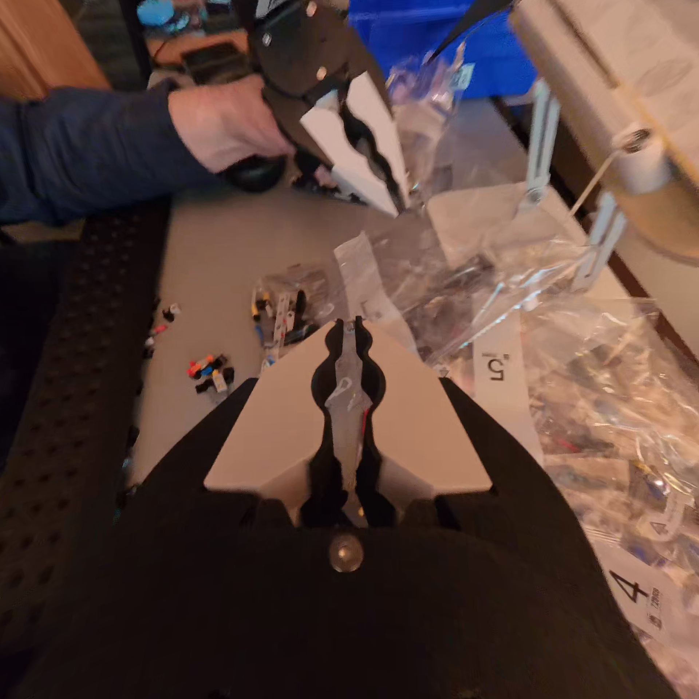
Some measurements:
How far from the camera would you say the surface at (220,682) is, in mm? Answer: 37 mm
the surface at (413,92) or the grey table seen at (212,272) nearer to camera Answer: The grey table seen at (212,272)
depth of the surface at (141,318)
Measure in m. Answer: 0.298 m
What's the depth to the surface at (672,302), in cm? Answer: 30.8 cm
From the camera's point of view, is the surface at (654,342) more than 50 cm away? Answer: No
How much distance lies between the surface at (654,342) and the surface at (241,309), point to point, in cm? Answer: 42.2 cm
